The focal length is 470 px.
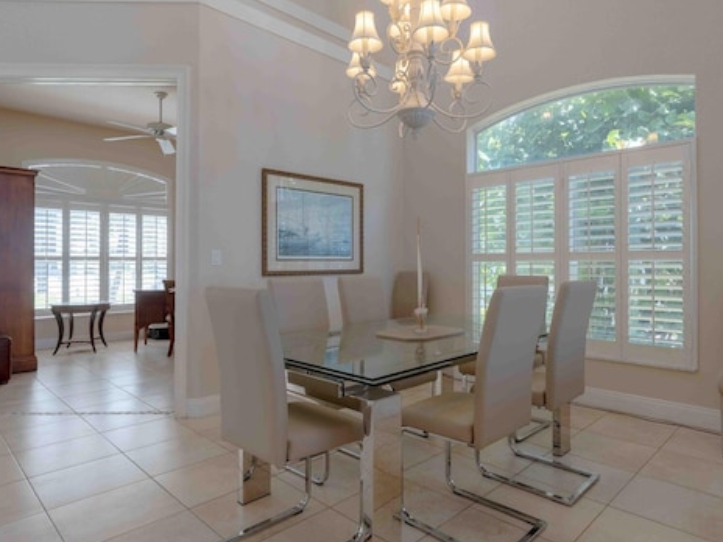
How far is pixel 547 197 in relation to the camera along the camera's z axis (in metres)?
4.00

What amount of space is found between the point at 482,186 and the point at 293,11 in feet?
7.38

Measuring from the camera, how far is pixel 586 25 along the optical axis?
3.87 meters

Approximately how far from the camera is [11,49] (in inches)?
126

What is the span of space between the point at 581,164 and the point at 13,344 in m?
5.35

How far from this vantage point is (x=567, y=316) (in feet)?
7.99

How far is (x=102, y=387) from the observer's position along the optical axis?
13.3ft

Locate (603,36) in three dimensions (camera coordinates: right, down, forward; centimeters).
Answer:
(181, -176, 379)

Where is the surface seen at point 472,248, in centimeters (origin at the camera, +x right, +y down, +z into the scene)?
(102, -20, 447)

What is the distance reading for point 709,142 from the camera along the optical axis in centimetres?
333

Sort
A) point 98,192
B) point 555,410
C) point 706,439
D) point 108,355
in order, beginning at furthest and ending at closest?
point 98,192 → point 108,355 → point 706,439 → point 555,410

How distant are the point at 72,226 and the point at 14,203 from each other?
1.95 meters

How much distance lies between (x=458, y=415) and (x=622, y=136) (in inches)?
112

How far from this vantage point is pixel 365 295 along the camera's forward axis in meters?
3.41

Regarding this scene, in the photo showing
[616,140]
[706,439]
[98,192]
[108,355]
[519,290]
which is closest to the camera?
[519,290]

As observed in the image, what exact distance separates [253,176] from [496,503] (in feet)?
9.25

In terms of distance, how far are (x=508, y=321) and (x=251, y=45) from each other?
308 centimetres

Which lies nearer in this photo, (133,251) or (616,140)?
(616,140)

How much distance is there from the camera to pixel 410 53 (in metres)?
2.62

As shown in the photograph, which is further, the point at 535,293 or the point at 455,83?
the point at 455,83

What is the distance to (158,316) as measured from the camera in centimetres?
600

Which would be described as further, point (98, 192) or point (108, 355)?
point (98, 192)

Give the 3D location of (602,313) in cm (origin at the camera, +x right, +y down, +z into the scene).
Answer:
(184, 34, 375)
